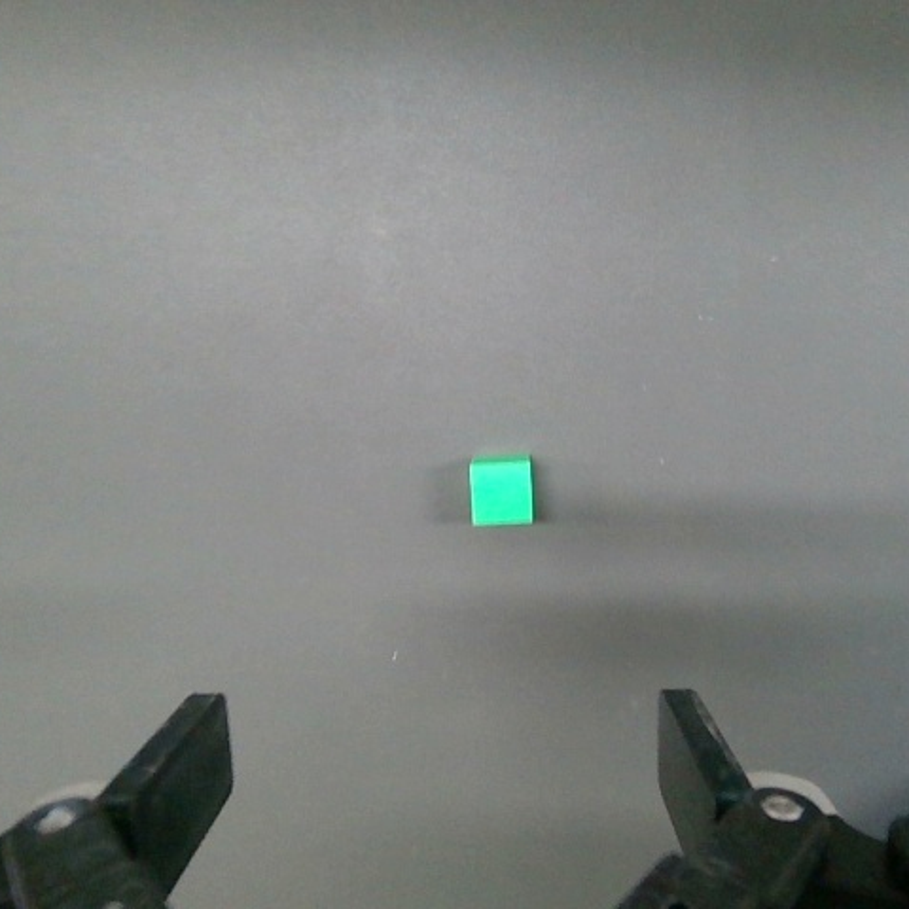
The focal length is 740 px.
Q1. Do you need to move left to be aligned with the green cube near (x=500, y=481)? Reply YES or NO.
A1. NO.

Q2. How far must the end effector move forward until its tips are level with the green cube near (x=500, y=481) in centimetres? Round it.
A2. 27

